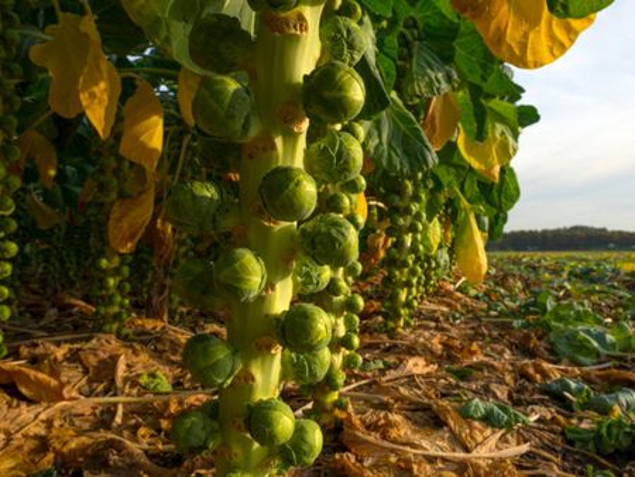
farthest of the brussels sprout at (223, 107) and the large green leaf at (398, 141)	large green leaf
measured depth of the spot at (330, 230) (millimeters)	587
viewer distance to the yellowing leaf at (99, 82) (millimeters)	836
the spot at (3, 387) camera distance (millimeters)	1011
